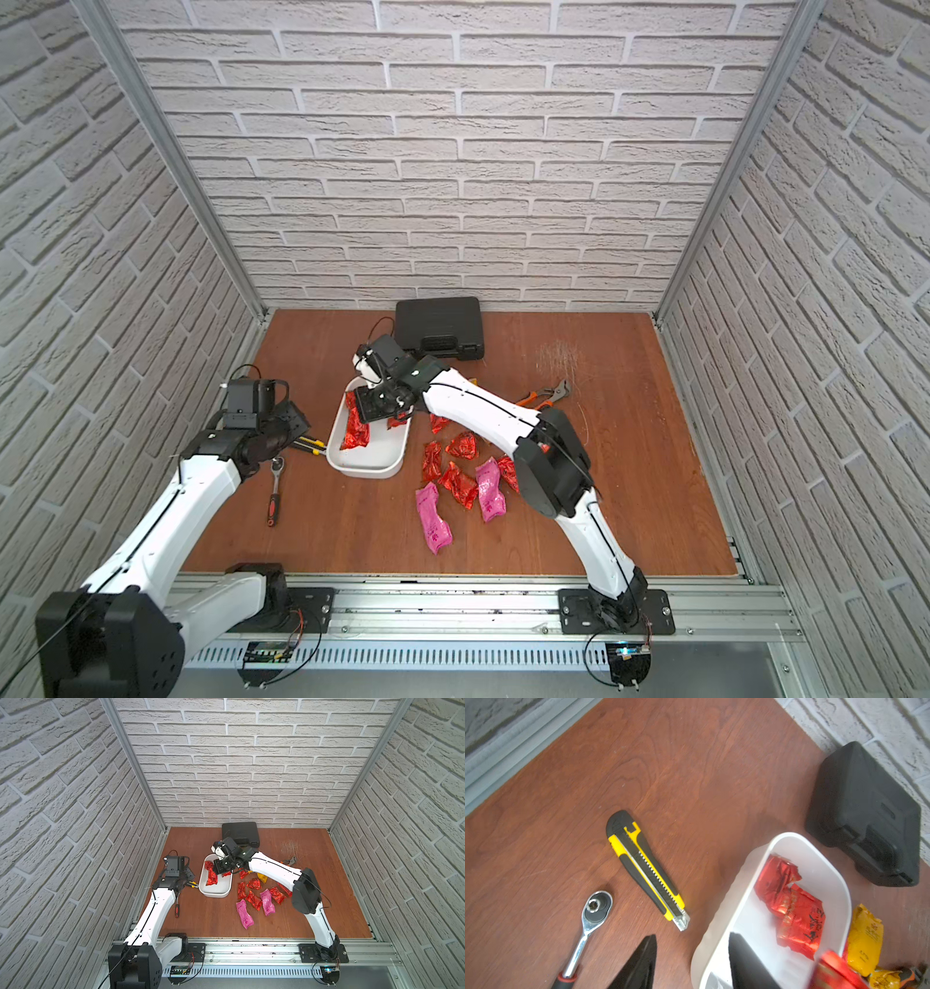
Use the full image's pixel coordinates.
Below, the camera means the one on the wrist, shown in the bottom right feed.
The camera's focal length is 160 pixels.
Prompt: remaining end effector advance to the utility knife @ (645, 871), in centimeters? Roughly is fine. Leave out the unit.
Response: 11

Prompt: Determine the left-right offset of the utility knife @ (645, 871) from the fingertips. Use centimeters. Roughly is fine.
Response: left by 6

